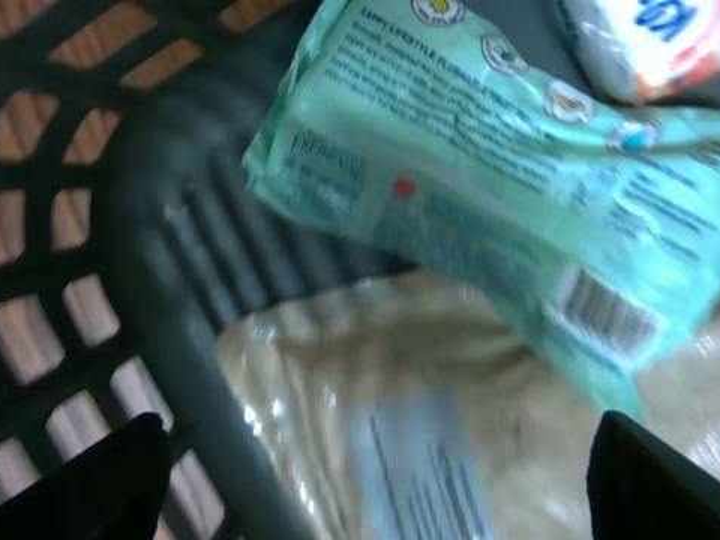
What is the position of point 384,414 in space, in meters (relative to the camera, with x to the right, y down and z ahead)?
(0.007, 0.042, 0.140)

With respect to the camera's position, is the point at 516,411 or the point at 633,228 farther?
the point at 516,411

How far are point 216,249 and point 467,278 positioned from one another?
84 mm

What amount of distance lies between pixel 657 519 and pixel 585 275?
0.057 meters

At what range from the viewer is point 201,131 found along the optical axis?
0.149 metres

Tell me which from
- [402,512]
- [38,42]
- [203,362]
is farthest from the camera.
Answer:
[203,362]

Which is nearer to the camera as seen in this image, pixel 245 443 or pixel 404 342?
pixel 404 342

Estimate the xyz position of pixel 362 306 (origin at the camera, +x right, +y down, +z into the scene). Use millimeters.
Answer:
(1, 11, 148)

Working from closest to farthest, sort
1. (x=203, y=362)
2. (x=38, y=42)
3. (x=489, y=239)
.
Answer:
(x=38, y=42) → (x=489, y=239) → (x=203, y=362)

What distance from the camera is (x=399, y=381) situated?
14.0 cm

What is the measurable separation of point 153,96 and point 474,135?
88mm

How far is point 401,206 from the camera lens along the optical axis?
121 millimetres

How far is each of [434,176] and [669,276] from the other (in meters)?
0.060

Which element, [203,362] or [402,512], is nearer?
[402,512]

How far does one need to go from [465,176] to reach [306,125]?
41 millimetres

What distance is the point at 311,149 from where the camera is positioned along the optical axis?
12.1 cm

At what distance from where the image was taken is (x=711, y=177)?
0.359ft

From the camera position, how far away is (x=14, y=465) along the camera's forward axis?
0.352ft

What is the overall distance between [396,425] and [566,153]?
84 millimetres

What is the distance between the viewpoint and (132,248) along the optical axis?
15.7cm

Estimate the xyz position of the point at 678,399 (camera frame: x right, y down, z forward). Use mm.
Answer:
(83, 34, 127)

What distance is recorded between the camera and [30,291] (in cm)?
12.5

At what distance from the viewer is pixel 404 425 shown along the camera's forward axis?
0.453 feet
